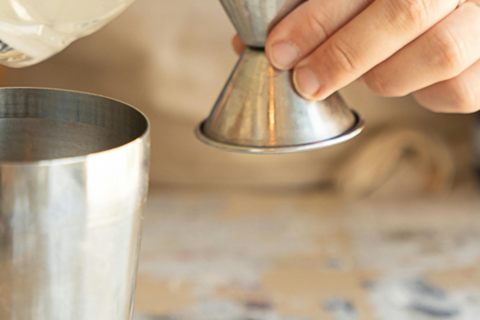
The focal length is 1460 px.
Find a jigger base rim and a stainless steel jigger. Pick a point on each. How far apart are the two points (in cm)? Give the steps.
Jigger base rim: at (280, 148), depth ≈ 52.1 cm
Stainless steel jigger: at (255, 78), depth ≈ 53.9 cm
Difference in the image plane ≈ 2.5 cm
Depth difference = 53.9 − 52.1 = 1.8 cm
Distance = √(difference in the image plane² + depth difference²) = √(2.5² + 1.8²) = 3.1 cm
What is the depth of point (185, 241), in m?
0.709
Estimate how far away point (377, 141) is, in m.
0.843
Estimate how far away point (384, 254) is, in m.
0.688
